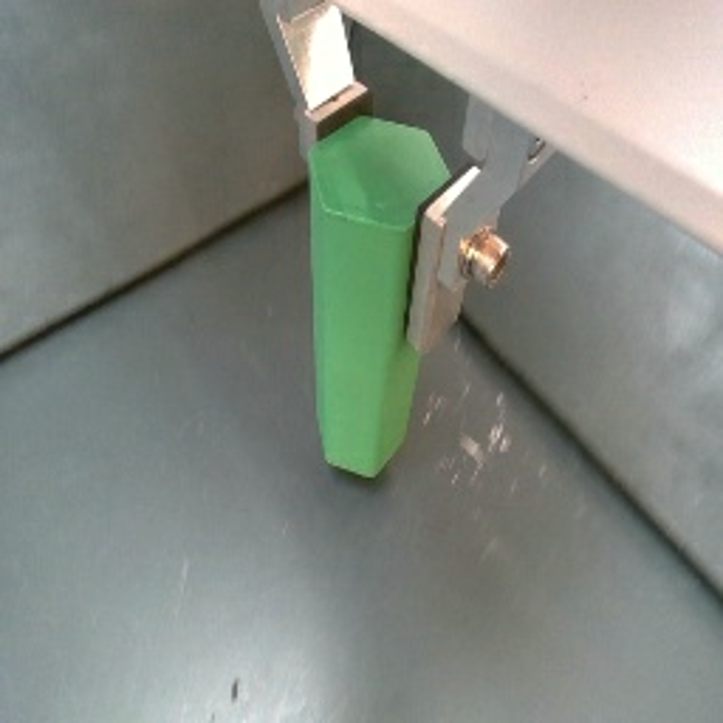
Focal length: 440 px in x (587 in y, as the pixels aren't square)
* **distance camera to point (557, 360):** 22 cm
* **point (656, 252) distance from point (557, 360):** 6 cm
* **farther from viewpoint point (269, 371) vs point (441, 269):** point (269, 371)
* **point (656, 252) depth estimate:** 20 cm
